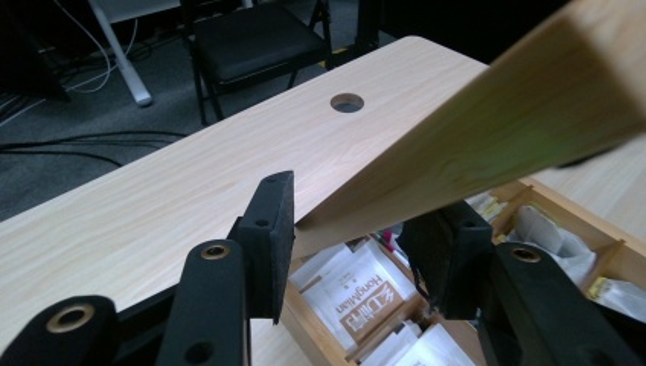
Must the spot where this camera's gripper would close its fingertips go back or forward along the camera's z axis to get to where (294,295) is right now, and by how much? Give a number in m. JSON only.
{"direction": "forward", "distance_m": 0.105}

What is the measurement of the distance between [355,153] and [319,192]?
0.08m

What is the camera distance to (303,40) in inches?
41.61

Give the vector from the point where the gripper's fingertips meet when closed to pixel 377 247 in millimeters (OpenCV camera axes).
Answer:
(30, 40, 128)

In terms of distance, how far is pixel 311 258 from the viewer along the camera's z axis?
240 millimetres

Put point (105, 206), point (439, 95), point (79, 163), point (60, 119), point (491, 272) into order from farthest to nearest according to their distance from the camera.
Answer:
1. point (60, 119)
2. point (79, 163)
3. point (439, 95)
4. point (105, 206)
5. point (491, 272)

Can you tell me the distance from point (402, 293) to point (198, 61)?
3.043 ft

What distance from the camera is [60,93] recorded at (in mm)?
1332

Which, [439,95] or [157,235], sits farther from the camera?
[439,95]

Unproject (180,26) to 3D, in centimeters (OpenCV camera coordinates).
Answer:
(-86.6, -95.0, 199.5)

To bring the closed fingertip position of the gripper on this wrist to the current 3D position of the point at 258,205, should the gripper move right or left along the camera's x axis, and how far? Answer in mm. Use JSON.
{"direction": "left", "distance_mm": 27}

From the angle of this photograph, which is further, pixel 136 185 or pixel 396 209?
pixel 136 185

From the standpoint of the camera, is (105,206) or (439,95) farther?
(439,95)

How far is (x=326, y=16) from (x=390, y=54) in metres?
0.63

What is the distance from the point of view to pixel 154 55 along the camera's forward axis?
73.19 inches

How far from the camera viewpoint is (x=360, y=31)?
62.29 inches

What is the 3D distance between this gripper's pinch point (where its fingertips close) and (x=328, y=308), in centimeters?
13.4

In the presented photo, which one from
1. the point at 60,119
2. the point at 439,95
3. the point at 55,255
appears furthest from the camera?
the point at 60,119

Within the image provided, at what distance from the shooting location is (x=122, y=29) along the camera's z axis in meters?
1.80

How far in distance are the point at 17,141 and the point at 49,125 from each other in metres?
0.13

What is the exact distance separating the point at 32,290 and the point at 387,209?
373mm

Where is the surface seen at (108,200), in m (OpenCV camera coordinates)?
(-0.243, 0.020, 0.373)

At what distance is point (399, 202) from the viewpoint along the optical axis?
7.2 cm

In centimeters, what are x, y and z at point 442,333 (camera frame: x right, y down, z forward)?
(8.1, 10.2, 22.4)

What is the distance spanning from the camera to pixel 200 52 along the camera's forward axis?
0.93 m

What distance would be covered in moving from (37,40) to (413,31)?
182.1 centimetres

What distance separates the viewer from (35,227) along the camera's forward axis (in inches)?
13.75
